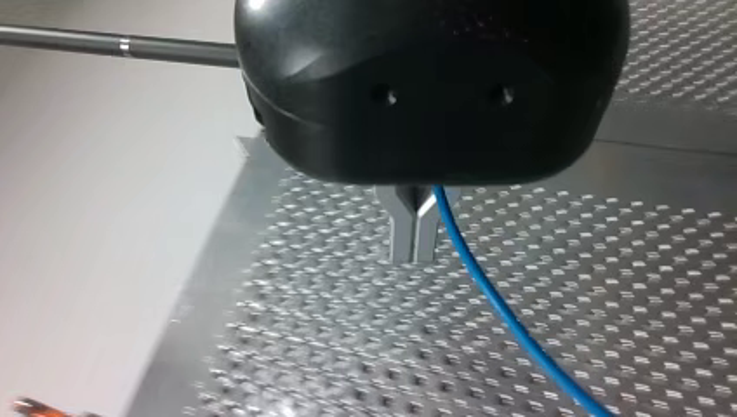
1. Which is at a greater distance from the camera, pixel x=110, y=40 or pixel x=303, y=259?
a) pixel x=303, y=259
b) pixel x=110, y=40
b
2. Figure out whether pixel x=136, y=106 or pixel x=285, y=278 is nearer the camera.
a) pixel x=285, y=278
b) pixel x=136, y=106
a
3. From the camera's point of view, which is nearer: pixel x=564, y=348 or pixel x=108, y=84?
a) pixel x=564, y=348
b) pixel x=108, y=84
a
